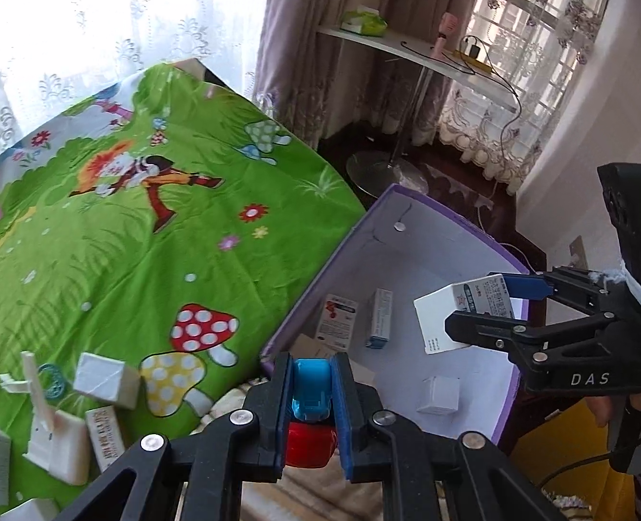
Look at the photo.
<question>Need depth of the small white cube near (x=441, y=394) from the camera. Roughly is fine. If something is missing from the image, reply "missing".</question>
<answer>Around 30 centimetres.</answer>
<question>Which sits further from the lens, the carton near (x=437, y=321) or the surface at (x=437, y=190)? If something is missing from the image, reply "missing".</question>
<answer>The surface at (x=437, y=190).</answer>
